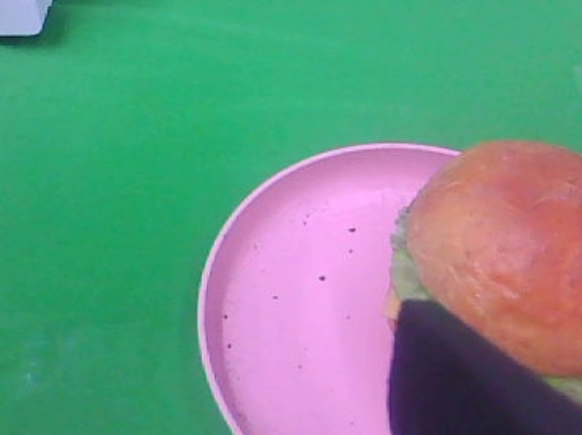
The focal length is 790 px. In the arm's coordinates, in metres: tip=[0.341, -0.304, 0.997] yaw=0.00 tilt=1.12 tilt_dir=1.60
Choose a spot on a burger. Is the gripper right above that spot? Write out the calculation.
Burger: pixel (532, 267)
Going straight down, the gripper lands: below the image
Offset right in the image ≈ 0.133 m
Offset up in the image ≈ 0.115 m
Image right, in the arm's axes = (cos(yaw), sin(yaw)) = (cos(0.00), sin(0.00)) = (1.000, 0.000)
Image up, in the arm's axes = (-sin(yaw), cos(yaw)) = (0.000, 1.000)
Move = offset right × image right + offset up × image up = 0.133 × (1.000, 0.000) + 0.115 × (0.000, 1.000) = (0.133, 0.115) m
Target = tip + move = (0.341, -0.304) + (0.133, 0.115) = (0.474, -0.189) m
Distance to move = √(0.133² + 0.115²) = 0.176 m
Lined up (within 0.02 m)? 0.176 ≥ 0.02, so no
